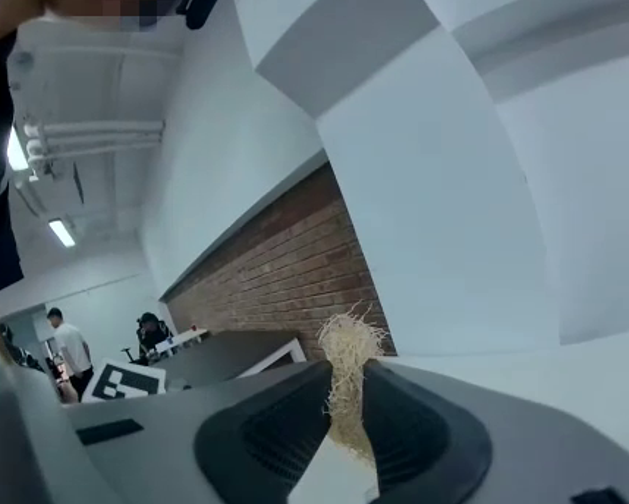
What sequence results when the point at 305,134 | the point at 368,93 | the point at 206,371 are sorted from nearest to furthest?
the point at 368,93 → the point at 305,134 → the point at 206,371

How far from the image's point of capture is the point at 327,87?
0.47 metres

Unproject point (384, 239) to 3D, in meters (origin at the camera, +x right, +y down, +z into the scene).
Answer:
(0.165, -0.030, 0.501)

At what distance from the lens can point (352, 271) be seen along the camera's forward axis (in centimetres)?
82.3

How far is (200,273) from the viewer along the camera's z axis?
6.201ft

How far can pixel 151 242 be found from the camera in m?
2.50

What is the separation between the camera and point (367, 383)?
0.314 ft

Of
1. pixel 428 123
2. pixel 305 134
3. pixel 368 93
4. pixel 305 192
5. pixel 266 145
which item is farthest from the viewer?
pixel 305 192

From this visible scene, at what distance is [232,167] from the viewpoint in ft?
3.19

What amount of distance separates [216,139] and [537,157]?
128.1 cm

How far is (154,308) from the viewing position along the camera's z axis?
3.30m

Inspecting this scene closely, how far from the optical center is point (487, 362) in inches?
14.00

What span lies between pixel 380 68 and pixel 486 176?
0.33 m

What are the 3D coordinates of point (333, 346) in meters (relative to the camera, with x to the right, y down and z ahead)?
(0.009, 0.049, 0.110)

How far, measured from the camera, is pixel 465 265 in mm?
382

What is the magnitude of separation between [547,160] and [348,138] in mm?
495

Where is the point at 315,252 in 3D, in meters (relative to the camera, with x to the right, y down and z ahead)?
(0.005, 0.003, 0.926)

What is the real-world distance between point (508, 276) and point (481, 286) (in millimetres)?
58

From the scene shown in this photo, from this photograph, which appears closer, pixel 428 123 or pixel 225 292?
pixel 428 123

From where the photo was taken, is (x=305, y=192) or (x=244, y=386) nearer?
(x=244, y=386)

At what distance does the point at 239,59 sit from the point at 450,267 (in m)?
1.18

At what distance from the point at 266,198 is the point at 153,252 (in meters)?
2.47

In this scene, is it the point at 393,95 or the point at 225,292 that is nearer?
the point at 393,95
